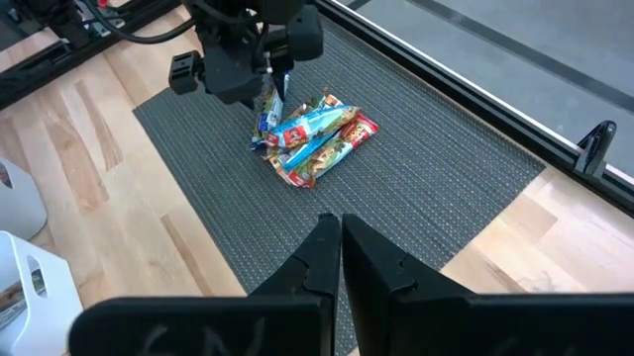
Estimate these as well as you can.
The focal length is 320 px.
1. Give an estimate of the distance between pixel (627, 219) and pixel (399, 173). Use metres. Just the number.
0.233
2. From where the camera sits, does pixel (423, 27) lie nearer than pixel (95, 230)? Reply YES or NO.
NO.
3. need distance pixel (423, 27) to pixel (577, 241)
Use metres. Just the number.
1.647
4. Do you think pixel (38, 150) or pixel (577, 241) is closer to the camera?
pixel (577, 241)
5. Does pixel (194, 177) appear deeper in the image than pixel (627, 219)? Reply YES or NO.
YES.
